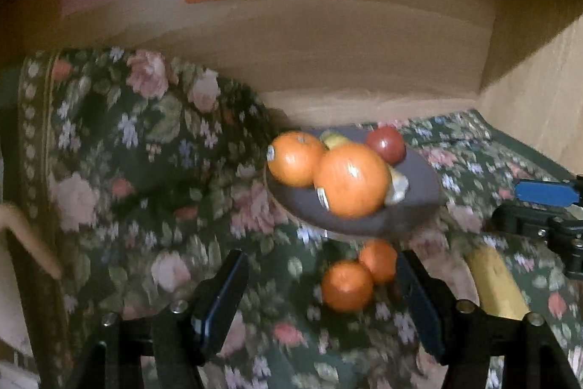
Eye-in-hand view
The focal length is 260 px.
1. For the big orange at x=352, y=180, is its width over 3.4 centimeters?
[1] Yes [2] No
1
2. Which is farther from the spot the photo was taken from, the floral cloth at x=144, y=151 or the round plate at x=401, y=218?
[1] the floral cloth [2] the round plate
2
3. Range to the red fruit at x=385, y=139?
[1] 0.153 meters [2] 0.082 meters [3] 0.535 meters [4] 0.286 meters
4
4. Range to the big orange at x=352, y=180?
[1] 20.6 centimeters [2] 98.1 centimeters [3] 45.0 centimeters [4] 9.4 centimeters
1
